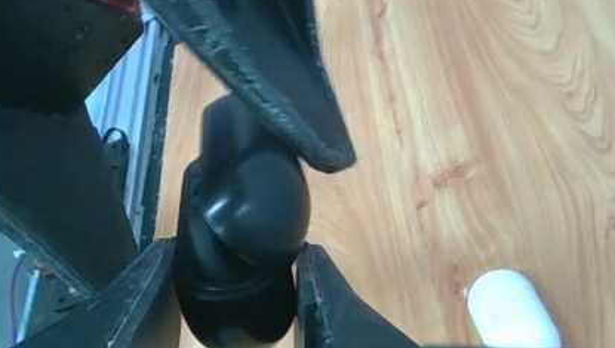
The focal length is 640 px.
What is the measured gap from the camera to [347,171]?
0.53 meters

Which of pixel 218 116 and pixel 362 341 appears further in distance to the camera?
pixel 218 116

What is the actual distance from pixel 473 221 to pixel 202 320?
0.35m

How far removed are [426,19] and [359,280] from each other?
0.837 feet

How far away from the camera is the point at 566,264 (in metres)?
0.40

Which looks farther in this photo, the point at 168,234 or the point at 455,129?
the point at 168,234

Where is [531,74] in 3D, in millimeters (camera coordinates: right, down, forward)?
(168, -75, 495)

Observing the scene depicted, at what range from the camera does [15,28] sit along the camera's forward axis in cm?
16.9

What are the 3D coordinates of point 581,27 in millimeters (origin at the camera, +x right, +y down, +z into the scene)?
(205, -110, 496)

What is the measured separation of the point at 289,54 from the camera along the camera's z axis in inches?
5.60

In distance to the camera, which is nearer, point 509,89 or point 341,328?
point 341,328

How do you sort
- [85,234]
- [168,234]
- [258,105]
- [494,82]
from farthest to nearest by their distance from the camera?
[168,234], [494,82], [85,234], [258,105]

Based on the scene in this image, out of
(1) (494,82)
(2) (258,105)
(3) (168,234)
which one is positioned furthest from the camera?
(3) (168,234)

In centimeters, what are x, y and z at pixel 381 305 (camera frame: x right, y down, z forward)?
(5.1, 9.2, 44.9)

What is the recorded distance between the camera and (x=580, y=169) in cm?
43.4

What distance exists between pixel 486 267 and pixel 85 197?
1.014 ft

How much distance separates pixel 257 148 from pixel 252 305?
0.03 metres

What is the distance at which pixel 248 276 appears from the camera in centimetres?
12.0

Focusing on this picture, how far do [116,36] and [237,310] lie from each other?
0.339 ft

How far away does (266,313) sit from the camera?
122 mm

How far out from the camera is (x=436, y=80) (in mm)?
537

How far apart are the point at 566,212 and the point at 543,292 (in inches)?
2.24

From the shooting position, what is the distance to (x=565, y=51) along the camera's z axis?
1.609ft
